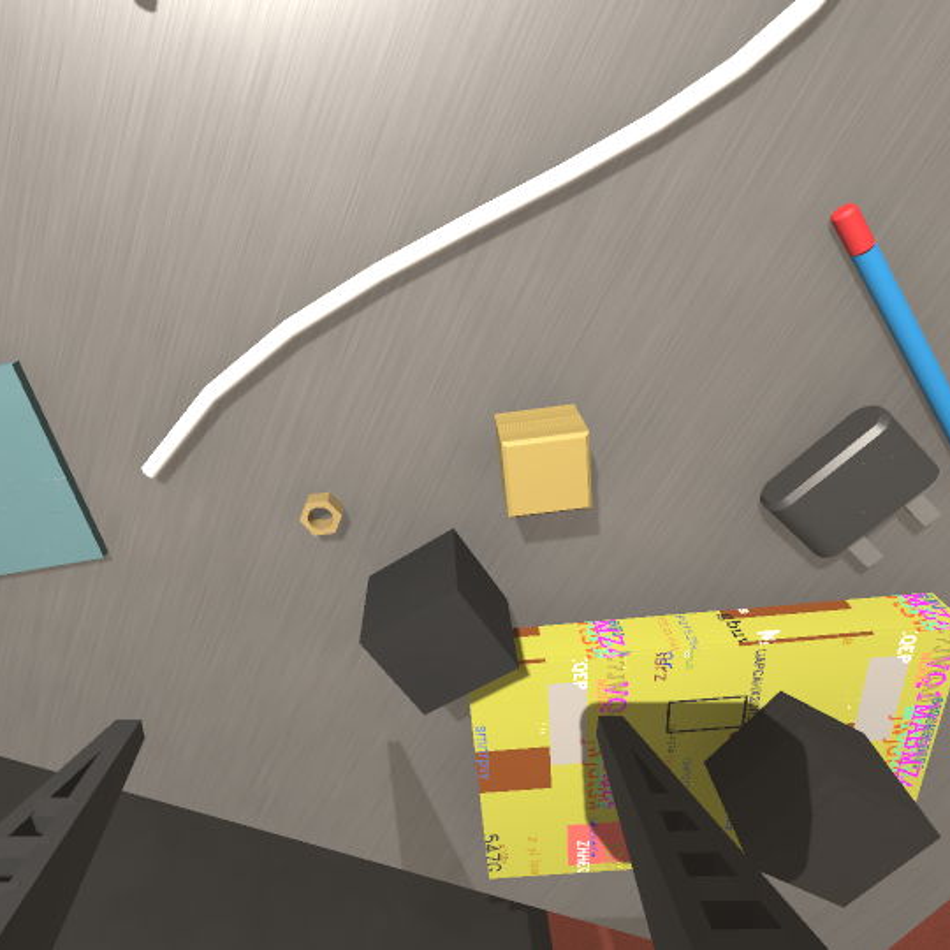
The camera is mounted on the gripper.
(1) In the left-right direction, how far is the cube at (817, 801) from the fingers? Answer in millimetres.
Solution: Right 135 mm
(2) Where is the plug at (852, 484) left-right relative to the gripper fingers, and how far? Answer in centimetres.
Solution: Right 14.6 cm
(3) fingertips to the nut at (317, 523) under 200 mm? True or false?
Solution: True
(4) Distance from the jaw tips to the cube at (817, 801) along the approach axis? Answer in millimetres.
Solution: Approx. 64 mm
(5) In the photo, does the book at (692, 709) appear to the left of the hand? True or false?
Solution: False
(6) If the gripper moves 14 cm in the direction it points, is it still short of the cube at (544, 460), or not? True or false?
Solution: False
